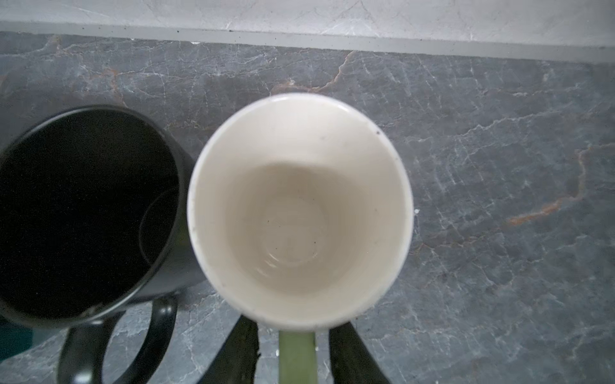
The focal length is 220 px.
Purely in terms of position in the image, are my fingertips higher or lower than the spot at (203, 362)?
higher

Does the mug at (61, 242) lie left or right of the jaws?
left

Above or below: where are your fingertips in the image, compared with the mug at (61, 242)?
below

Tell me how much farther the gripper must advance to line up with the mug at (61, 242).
roughly 2.3 centimeters

